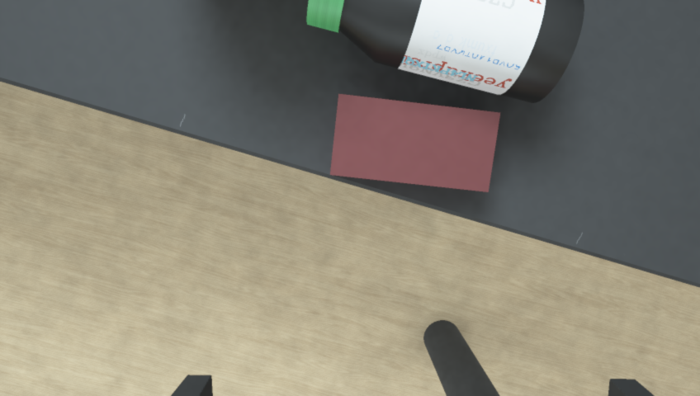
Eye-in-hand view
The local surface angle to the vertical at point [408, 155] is 90°.
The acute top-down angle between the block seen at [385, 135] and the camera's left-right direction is 6°.
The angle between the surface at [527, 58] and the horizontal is 31°.
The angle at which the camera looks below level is 82°.
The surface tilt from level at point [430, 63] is 61°.
